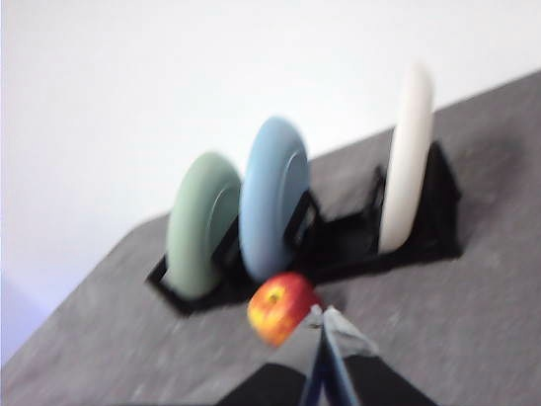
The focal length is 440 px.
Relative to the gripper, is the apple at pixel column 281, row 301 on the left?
yes
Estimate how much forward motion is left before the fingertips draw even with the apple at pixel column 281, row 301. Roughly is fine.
roughly 26cm
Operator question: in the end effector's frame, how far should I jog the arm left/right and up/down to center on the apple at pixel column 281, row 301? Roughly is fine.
4cm left, then 14cm down
